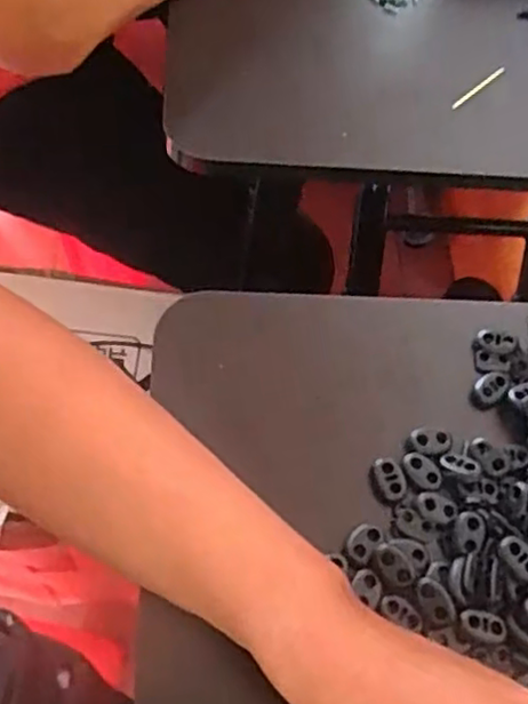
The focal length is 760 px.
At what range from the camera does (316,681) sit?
0.286 m

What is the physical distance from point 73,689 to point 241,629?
0.221 meters

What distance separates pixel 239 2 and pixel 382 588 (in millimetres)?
409

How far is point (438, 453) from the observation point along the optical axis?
1.252 ft

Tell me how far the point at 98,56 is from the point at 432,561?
0.504 metres

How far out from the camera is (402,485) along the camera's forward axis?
37.0cm

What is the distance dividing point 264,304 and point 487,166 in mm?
179

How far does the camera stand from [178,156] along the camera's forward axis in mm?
469

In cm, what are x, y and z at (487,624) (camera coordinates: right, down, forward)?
(9.9, 11.9, 33.9)

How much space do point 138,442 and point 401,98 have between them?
31.8cm

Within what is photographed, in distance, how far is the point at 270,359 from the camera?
42.9cm

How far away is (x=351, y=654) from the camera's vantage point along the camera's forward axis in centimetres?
28.8

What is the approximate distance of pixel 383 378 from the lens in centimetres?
43.6

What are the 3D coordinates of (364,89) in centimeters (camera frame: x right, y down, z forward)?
(6.7, -17.7, 49.9)

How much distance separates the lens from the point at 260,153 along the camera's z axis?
463 mm

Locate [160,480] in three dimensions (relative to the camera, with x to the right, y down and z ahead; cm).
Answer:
(-4.2, 5.1, 30.8)

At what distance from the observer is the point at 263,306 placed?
0.417m
